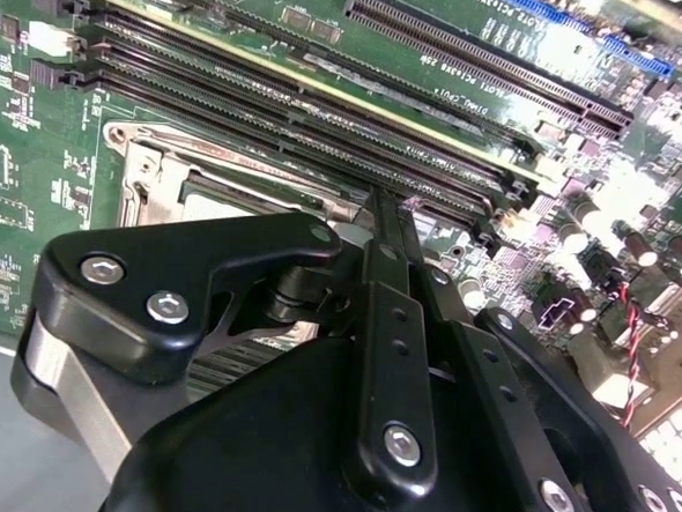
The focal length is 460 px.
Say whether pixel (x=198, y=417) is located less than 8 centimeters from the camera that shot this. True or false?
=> true
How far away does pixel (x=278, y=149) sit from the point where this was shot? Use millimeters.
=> approx. 151 millimeters
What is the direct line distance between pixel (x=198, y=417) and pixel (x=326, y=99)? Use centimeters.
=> approx. 10.6 centimeters
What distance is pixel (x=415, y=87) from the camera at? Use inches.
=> approx. 5.5 inches
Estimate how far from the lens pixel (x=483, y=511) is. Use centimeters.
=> approx. 6.7 centimeters
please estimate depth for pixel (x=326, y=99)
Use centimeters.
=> approx. 14.1 centimeters
